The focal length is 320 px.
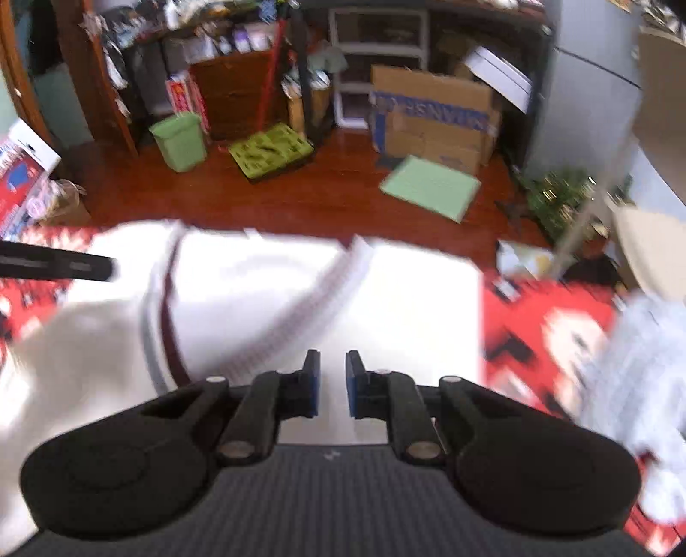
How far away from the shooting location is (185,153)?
1.340 metres

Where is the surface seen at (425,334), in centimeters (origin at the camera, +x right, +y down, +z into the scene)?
(5.9, 3.5, 19.4)

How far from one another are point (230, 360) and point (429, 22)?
1.548 meters

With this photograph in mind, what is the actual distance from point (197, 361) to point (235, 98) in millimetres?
1534

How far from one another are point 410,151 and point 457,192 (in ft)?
1.003

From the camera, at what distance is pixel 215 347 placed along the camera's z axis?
0.198 meters

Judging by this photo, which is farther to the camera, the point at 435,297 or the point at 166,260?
the point at 166,260

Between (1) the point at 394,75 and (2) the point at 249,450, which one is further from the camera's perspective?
(1) the point at 394,75

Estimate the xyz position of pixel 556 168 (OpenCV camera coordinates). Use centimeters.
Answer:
(94.8, -47.3, 104.1)

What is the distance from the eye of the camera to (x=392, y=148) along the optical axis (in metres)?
1.298

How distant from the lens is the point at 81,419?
15.8 cm

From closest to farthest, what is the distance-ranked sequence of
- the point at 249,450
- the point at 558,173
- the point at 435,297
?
the point at 249,450
the point at 435,297
the point at 558,173

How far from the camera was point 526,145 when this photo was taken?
104.6cm

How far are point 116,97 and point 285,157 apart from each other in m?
1.174

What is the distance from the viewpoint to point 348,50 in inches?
48.16

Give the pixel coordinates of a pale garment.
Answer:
(642,364)

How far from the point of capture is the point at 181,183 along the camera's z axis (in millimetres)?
1324

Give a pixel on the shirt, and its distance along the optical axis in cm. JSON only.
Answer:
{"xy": [407, 300], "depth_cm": 21.2}

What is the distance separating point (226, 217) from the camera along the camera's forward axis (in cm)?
111.5
